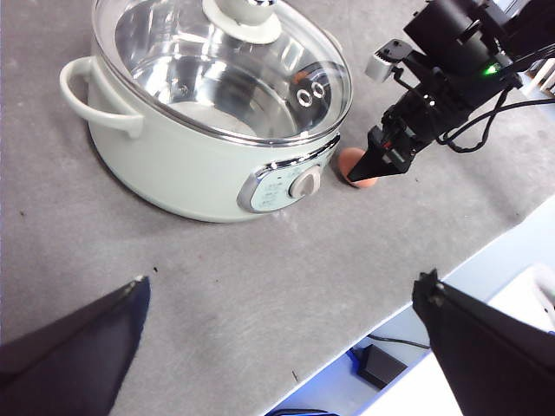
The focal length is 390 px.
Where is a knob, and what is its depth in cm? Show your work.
Pixel: (305, 185)
Edges: (290, 196), (320, 174)
Span in pixels = √((320 − 290)² + (196 − 174)²) = 37 px
Real span ≈ 3.3 cm
Distance from the camera = focal length × real span / span in pixels = 390 × 3.3 / 37 = 34.8 cm
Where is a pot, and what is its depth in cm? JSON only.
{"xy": [214, 110], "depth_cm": 48.7}
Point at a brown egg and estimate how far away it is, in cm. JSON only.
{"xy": [351, 155], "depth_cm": 50.8}
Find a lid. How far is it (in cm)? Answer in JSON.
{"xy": [244, 71], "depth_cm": 46.4}
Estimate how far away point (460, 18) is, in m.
0.339
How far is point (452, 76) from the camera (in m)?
0.371
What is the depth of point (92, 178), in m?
0.393
